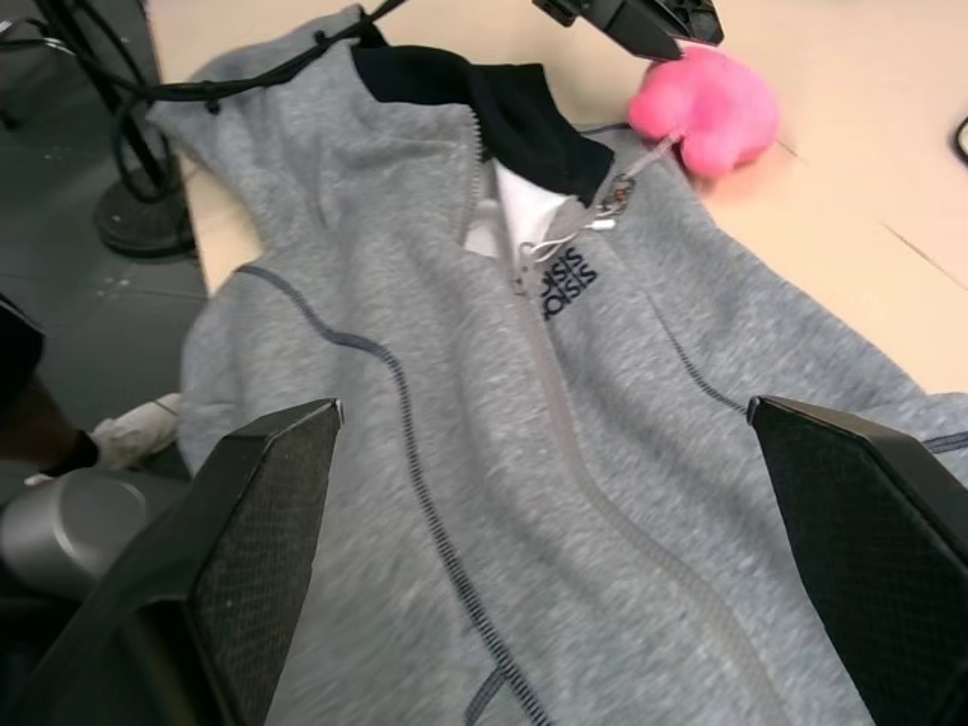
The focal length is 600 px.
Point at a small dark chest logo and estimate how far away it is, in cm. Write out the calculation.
Location: (563, 283)
Edge pixels: (547, 269), (574, 298)
Apparent size = sqrt((574 - 547)**2 + (298 - 269)**2) = 40 px
Real size ~ 2.1 cm
Distance from the camera = focal length * real size / apparent size = 600 * 2.1 / 40 = 31.5 cm
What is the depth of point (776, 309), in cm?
28.7
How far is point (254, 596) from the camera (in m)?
0.066
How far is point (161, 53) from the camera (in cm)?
49.9
